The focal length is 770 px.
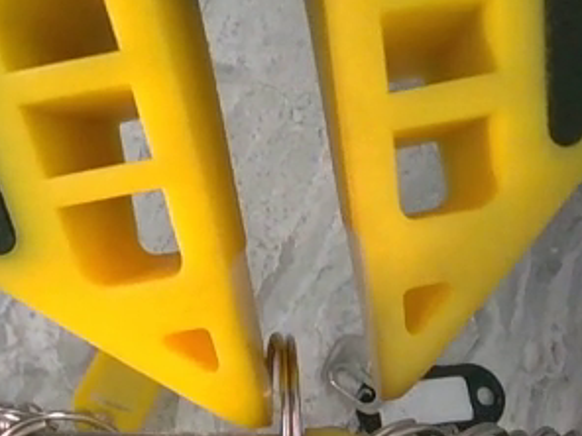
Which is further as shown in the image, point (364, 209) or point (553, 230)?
point (553, 230)

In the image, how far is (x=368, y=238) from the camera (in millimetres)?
78

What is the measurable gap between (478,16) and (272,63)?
0.216 m

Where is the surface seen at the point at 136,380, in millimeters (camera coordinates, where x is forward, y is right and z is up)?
(237, -47, -50)

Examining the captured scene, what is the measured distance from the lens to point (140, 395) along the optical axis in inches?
9.33

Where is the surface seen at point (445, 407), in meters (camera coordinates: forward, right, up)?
(0.251, 0.050, -0.061)

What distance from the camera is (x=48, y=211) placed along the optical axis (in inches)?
2.96

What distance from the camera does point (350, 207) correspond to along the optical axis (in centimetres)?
7.7

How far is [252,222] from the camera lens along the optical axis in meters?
0.264

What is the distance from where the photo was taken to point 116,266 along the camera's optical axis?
82 mm

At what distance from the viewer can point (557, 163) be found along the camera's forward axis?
7.7 cm

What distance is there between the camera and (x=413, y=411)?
0.249 metres

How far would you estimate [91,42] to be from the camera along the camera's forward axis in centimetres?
8.6

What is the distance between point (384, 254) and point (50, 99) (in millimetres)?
36

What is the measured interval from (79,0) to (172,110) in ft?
0.053

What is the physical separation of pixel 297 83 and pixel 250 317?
0.658 ft

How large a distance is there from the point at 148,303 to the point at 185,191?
0.042 ft

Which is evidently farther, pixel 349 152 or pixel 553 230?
pixel 553 230

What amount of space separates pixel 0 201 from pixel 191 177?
0.062 feet

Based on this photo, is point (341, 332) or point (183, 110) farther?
point (341, 332)

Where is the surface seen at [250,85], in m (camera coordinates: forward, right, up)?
(0.280, -0.015, 0.049)
